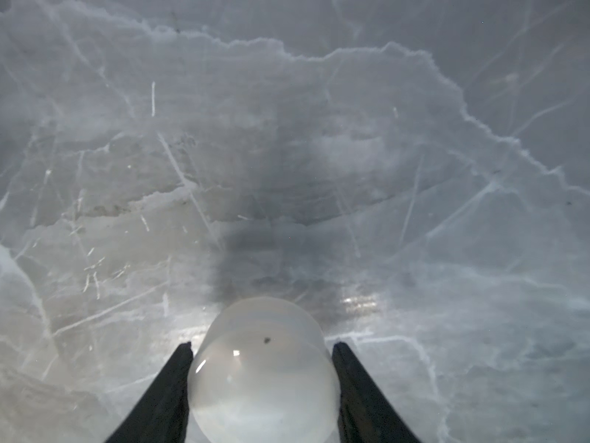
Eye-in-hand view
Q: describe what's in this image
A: Two black gripper fingers are on either side of a smooth, rounded whitish object, above a grey marbled surface with pale veins.
Q: Is distance camera to the point at x=152, y=353 smaller than 60 millimetres? (yes/no)
A: no
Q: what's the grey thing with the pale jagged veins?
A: It's a marbled, stone-look surface.
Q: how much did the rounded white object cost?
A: Can't tell from the photo.
Q: Need depth of the point at pixel x=262, y=380 from the camera.
A: The point at pixel x=262, y=380 sits about 80 millimetres away.
